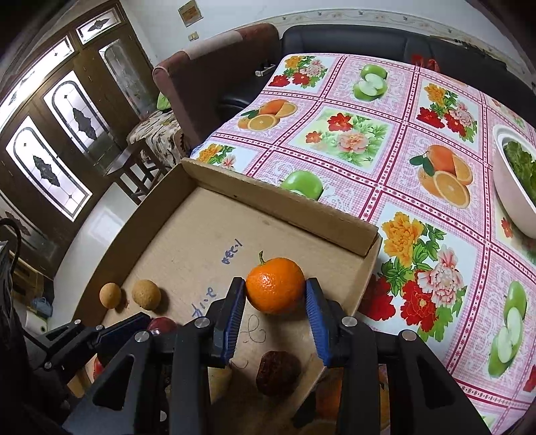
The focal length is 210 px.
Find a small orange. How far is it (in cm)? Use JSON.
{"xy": [275, 285], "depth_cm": 11.1}
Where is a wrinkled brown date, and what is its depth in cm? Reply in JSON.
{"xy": [279, 372], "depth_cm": 10.0}
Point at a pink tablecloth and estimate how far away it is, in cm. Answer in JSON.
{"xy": [369, 110], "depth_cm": 21.7}
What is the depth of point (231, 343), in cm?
7.5
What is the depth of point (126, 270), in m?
0.18
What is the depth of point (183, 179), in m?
0.21
